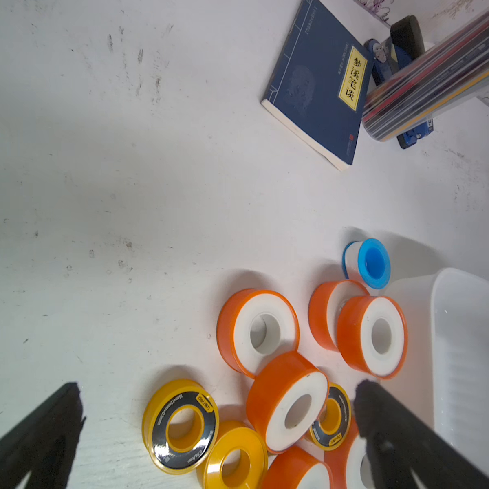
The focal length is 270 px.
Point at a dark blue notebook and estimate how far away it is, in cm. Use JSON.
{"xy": [317, 90], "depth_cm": 32.8}
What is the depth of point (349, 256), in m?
0.31
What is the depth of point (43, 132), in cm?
20.2
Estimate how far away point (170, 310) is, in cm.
22.5
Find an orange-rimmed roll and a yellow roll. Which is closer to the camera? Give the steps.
Orange-rimmed roll: pixel (246, 311), depth ≈ 22.9 cm
Yellow roll: pixel (175, 454), depth ≈ 19.4 cm
Comparison: 19.4 < 22.9
Closer to the camera: yellow roll
